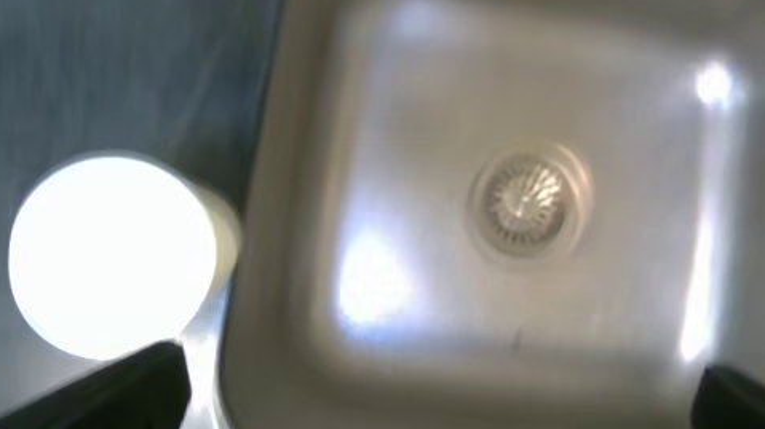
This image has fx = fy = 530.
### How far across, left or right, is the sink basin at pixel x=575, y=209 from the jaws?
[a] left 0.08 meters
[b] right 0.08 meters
[b] right 0.08 meters

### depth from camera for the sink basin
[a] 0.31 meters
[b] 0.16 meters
[a] 0.31 meters

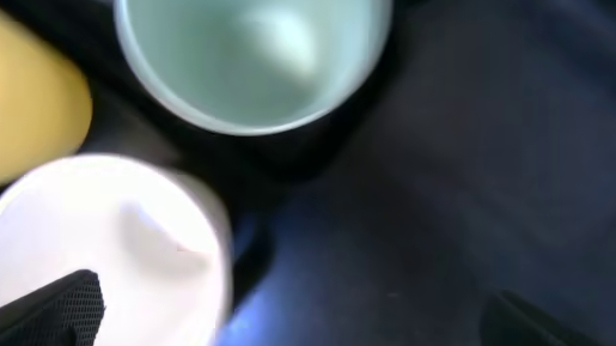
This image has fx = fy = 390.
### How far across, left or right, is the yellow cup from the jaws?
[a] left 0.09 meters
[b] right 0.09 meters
[a] left 0.09 meters

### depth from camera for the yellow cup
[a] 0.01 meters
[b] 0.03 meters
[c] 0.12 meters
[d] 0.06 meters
[c] 0.12 meters

